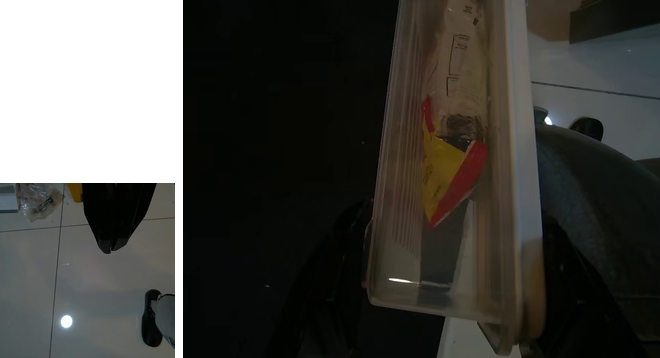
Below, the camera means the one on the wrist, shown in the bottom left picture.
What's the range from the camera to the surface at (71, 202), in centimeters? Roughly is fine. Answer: about 76 cm
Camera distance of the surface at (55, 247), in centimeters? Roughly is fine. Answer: about 70 cm
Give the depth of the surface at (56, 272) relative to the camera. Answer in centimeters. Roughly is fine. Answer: about 67 cm
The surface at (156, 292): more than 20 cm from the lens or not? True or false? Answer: true
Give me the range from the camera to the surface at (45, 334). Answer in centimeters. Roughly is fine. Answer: about 60 cm
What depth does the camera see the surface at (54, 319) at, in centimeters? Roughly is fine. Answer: about 62 cm
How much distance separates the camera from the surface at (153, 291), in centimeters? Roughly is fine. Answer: about 56 cm
